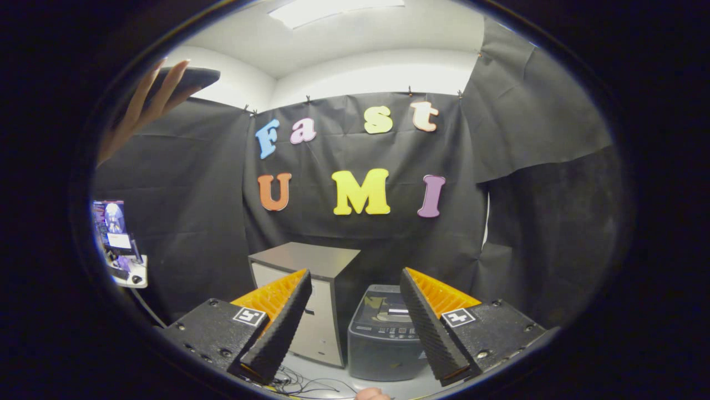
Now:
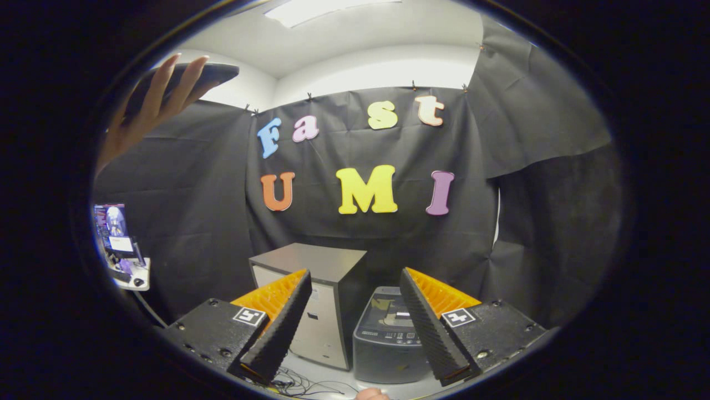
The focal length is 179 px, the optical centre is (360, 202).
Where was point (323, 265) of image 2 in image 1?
[319, 263]
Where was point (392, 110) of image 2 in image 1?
[388, 115]
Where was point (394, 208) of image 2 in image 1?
[386, 209]
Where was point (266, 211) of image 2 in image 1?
[262, 211]
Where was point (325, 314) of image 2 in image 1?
[321, 308]
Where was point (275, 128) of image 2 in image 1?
[273, 129]
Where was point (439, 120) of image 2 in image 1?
[433, 126]
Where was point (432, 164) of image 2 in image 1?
[424, 168]
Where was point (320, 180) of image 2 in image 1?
[316, 181]
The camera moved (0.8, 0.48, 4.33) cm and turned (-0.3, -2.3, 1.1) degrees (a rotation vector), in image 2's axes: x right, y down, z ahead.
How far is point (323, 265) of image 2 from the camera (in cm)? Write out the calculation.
Match in image 1: (319, 263)
Lens distortion: too large to triangulate
Depth by eye ≈ 58.1 cm
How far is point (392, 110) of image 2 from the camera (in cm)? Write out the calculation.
Match in image 1: (388, 115)
Lens distortion: too large to triangulate
Depth by eye ≈ 99.1 cm
